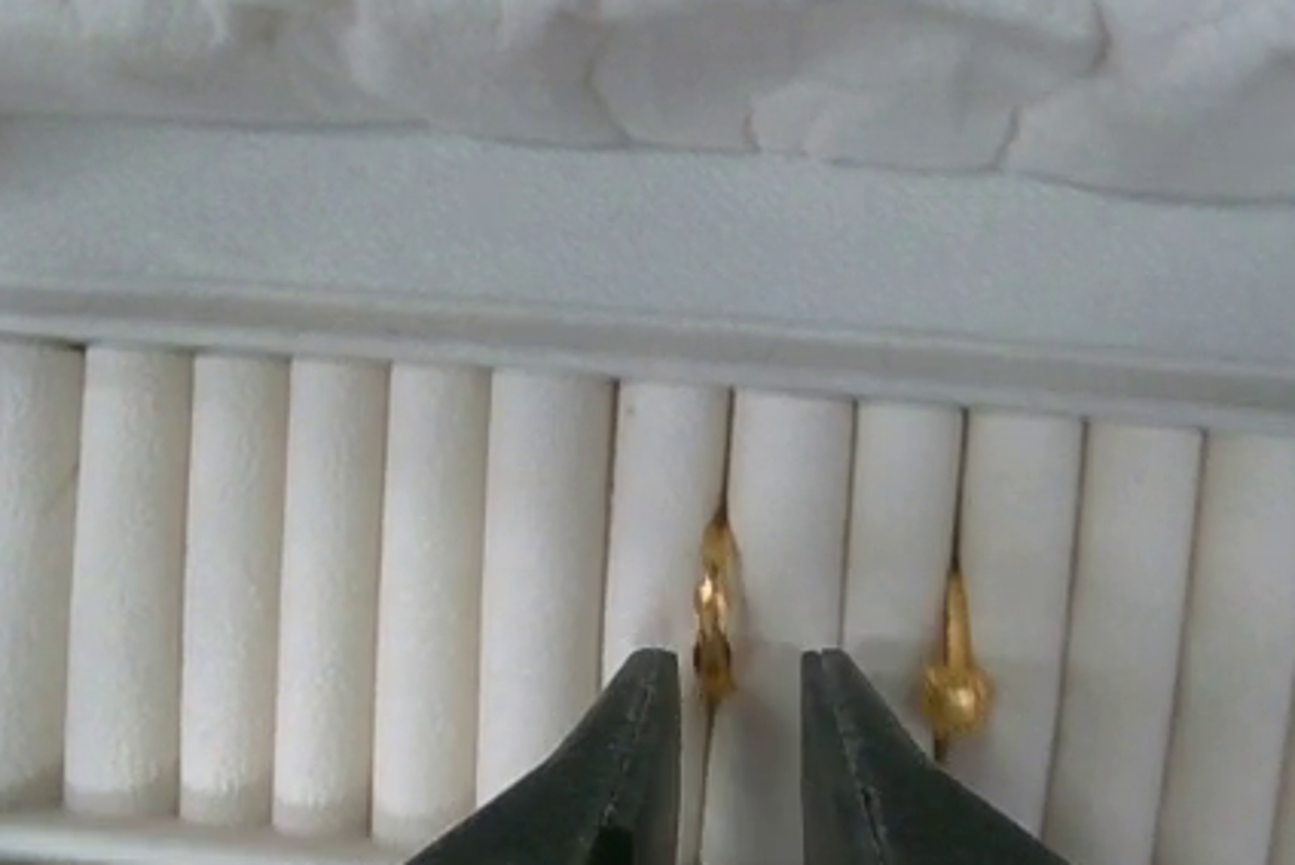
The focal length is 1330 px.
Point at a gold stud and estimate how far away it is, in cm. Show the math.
Pixel: (713, 597)
Endpoints: (716, 515), (716, 707)
Size in the image = 707 - 515 = 192 px
Physical size ≈ 2.3 cm
Distance = focal length × physical size / size in the image = 1330 × 2.3 / 192 = 15.9 cm
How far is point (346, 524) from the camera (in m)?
0.161
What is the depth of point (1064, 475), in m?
0.152
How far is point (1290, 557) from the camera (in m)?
0.150
